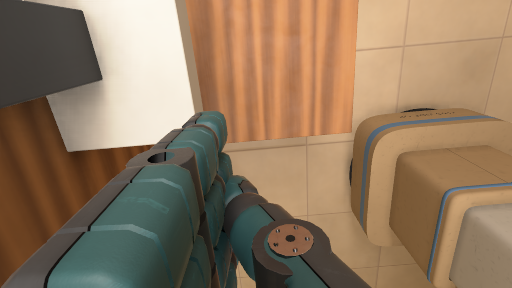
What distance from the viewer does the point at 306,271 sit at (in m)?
0.091

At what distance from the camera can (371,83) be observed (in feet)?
3.340

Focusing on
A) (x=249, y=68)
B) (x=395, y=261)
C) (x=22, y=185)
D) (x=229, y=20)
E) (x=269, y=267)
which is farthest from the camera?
(x=395, y=261)

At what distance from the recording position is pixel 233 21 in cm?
50.2

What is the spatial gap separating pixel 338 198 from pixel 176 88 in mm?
1101

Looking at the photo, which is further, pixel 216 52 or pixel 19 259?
pixel 216 52

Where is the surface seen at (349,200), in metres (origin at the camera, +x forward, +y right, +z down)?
(1.216, 0.431, 0.261)

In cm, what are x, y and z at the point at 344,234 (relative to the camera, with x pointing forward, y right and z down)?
(128.8, 43.3, 44.2)

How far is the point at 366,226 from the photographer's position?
1.027m

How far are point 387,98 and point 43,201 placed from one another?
3.598 ft

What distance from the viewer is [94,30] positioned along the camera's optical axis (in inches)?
9.25

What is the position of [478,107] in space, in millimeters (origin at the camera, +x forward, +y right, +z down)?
(1062, 896, -147)

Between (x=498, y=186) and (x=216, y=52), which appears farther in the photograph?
(x=498, y=186)

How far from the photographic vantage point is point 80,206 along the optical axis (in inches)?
11.41

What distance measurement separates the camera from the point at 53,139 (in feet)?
0.853

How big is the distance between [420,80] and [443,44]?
14.1 centimetres

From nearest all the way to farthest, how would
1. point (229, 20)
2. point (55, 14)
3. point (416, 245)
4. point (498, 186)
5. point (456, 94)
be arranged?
1. point (55, 14)
2. point (229, 20)
3. point (498, 186)
4. point (416, 245)
5. point (456, 94)

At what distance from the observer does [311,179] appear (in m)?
1.171

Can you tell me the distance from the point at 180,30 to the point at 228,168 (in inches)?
5.80

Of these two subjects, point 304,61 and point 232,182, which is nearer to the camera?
point 232,182

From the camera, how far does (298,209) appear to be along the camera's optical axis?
122.9 cm

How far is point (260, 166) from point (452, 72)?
83.1 centimetres

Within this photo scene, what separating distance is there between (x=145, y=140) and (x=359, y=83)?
3.058ft
